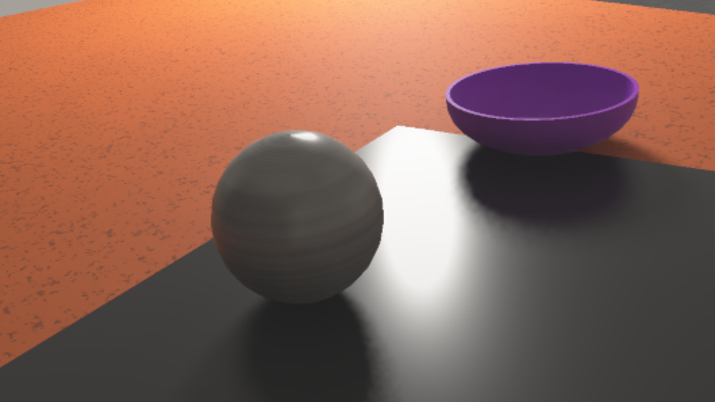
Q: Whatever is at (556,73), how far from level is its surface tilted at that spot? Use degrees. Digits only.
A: 81
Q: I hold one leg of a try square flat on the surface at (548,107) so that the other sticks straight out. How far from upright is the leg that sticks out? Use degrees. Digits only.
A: 31
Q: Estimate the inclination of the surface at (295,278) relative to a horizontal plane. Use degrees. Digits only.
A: 76
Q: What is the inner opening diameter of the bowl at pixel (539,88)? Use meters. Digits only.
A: 0.096
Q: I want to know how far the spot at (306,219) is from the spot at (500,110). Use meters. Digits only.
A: 0.229
